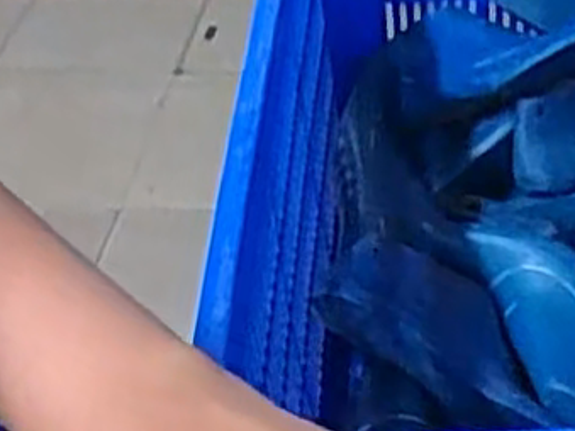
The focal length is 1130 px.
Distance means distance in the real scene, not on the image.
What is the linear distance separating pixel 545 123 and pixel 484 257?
0.466 ft

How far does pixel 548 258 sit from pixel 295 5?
26.3 centimetres

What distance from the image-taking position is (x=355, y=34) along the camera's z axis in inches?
38.99

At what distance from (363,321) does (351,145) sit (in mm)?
174

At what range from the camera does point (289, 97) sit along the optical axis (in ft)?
2.442

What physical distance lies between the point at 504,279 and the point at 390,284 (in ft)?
0.292

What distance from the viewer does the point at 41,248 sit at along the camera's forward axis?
1.366 feet

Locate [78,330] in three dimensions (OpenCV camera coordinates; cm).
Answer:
(-6.6, 3.7, 37.0)

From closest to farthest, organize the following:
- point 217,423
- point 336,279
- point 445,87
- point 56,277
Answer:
point 217,423 < point 56,277 < point 336,279 < point 445,87

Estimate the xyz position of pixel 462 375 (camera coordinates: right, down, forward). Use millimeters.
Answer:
(120, 110, 769)

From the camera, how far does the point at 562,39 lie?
0.857 m

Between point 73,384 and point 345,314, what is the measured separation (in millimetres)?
444

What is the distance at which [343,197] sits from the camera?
2.885 ft

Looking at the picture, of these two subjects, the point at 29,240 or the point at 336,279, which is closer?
the point at 29,240

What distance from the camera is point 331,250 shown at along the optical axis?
825mm

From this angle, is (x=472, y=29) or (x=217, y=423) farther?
(x=472, y=29)

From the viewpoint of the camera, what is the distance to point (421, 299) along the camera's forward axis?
79.1cm

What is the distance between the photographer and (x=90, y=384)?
348 millimetres

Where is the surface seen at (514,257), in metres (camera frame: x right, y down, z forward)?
(0.168, 0.031, 0.825)

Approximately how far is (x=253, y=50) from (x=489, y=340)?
276 mm

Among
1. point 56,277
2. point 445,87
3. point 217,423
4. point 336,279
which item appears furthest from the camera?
point 445,87

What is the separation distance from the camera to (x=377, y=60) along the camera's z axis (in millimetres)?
982

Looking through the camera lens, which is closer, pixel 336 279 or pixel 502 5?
pixel 336 279
